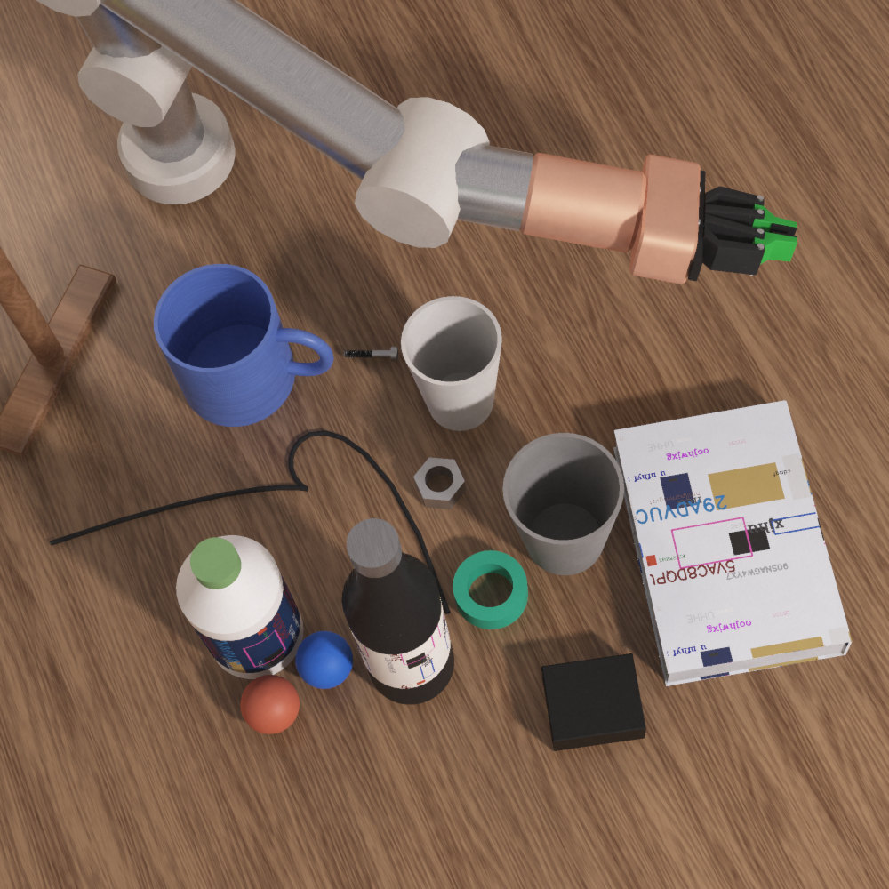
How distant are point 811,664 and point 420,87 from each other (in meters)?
0.560

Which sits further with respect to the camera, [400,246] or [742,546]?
[400,246]

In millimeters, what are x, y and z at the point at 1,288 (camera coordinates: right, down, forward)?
(-306, -108, 1154)

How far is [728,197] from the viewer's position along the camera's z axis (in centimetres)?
112.3

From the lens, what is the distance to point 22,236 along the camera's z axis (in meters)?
1.328

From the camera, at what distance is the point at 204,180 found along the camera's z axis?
130.8 centimetres

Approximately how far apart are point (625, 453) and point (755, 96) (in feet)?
1.125

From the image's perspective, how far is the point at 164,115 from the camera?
1.220m

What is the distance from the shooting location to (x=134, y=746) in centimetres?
114.8

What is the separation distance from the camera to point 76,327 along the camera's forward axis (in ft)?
4.184

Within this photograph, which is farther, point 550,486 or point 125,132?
point 125,132

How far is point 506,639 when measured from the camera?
45.65 inches

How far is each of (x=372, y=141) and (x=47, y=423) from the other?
353 mm

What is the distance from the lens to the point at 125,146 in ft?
4.308

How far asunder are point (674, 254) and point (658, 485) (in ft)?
0.574

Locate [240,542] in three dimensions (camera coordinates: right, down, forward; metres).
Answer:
(-0.132, 0.064, 1.082)

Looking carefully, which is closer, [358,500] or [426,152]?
[426,152]
